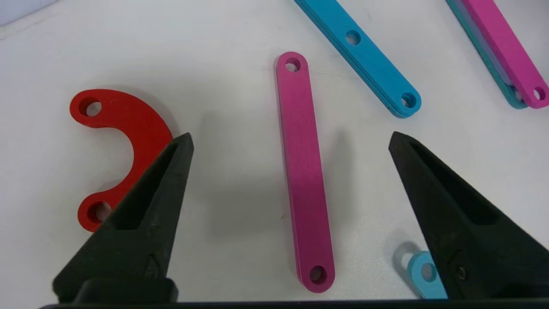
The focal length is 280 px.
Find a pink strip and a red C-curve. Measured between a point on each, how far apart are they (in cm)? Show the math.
Pink strip: at (302, 151), depth: about 15.0 cm
Red C-curve: at (126, 115), depth: about 13.8 cm
Offset across the image: about 9.1 cm
Depth offset = 15.0 - 13.8 = 1.2 cm
Straight-line distance = sqrt(offset across the image^2 + depth offset^2) = sqrt(9.1^2 + 1.2^2) = 9.2 cm
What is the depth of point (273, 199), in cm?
14.7
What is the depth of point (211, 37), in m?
0.161
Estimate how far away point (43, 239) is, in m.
0.125
